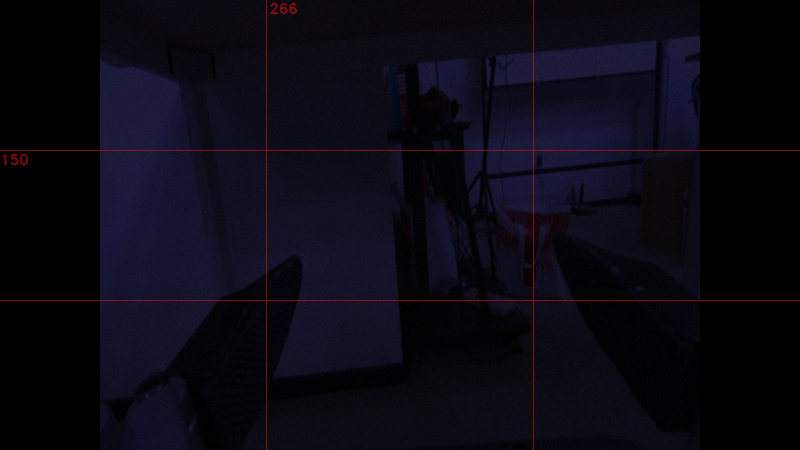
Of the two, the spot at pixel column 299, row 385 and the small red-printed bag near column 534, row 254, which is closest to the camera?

The spot at pixel column 299, row 385

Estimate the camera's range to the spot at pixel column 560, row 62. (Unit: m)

~2.51m

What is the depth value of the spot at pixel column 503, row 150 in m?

~2.93m

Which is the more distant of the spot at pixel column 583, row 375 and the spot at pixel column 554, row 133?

The spot at pixel column 554, row 133

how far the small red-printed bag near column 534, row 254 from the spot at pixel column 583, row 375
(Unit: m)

~0.48m

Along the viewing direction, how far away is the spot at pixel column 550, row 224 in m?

~1.27m

